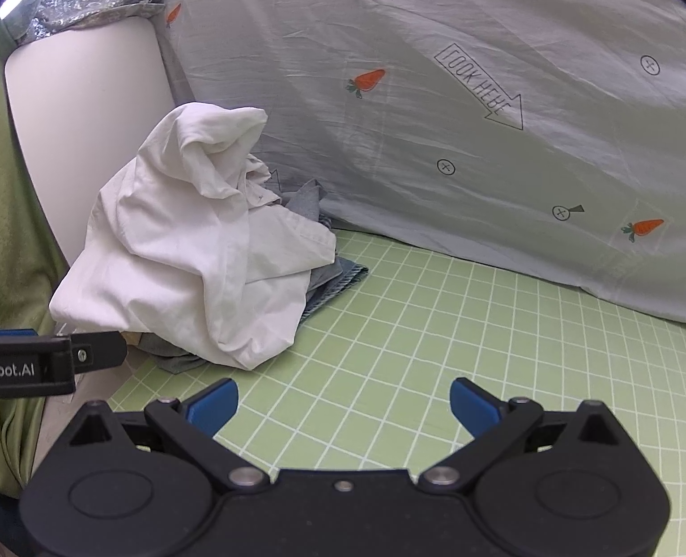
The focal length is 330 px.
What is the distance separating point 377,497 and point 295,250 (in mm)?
412

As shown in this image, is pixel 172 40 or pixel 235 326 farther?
pixel 172 40

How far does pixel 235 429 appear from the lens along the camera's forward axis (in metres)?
0.318

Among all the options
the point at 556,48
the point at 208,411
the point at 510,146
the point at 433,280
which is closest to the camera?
the point at 208,411

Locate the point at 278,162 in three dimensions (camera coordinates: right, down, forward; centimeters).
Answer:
(-13.6, -24.4, 66.2)

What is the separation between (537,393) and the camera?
1.046 feet

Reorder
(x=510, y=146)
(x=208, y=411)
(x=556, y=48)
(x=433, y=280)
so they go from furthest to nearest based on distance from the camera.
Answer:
(x=433, y=280), (x=510, y=146), (x=556, y=48), (x=208, y=411)

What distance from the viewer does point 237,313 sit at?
374 mm

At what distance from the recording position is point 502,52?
1.062ft

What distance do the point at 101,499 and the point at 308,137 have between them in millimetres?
630

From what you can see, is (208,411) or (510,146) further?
(510,146)

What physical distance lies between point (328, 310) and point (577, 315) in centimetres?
38.3

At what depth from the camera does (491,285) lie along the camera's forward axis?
1.605ft

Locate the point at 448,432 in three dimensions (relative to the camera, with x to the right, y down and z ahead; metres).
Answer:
(0.106, 0.154, 0.298)

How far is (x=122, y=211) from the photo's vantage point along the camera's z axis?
34.8 cm

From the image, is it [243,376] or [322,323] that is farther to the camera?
[322,323]

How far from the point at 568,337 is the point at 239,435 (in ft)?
1.447

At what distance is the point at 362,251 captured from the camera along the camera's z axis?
0.592 meters

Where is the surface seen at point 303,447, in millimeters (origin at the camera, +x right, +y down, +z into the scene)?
(-40, 167, 298)

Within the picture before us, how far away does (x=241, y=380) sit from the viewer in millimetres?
375

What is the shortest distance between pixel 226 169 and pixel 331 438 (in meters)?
0.334

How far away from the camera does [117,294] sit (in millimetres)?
315

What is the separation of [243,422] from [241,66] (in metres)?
0.631
